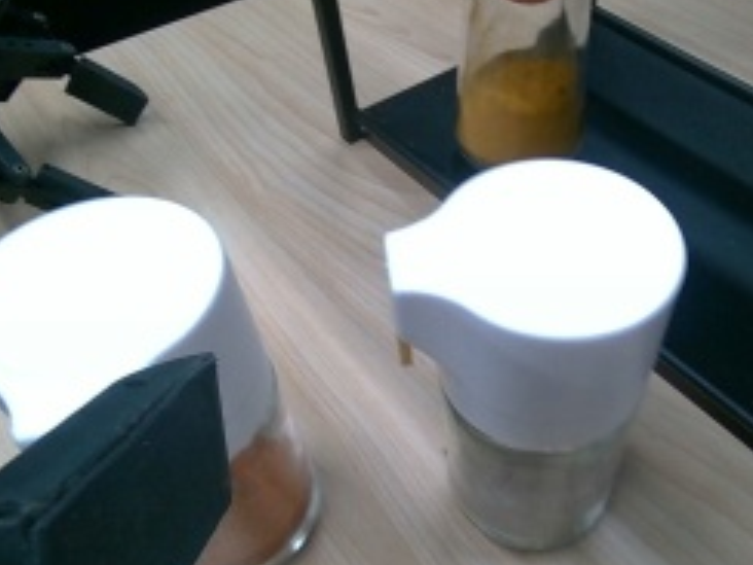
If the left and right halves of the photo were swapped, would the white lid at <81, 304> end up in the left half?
no
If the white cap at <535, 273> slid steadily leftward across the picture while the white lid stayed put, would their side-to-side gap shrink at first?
yes
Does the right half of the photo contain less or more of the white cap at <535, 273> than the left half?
more
